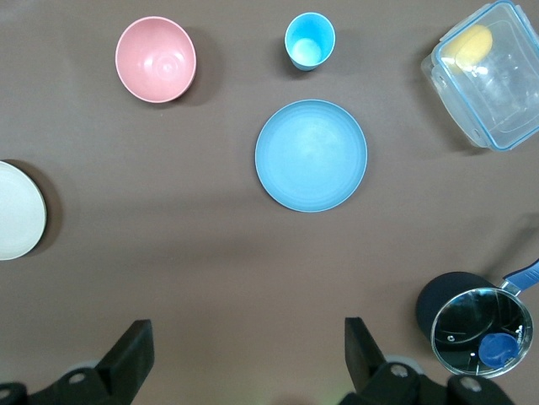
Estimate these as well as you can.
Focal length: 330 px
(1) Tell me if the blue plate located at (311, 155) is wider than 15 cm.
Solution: Yes
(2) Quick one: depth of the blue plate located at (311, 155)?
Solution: Around 23.4 in
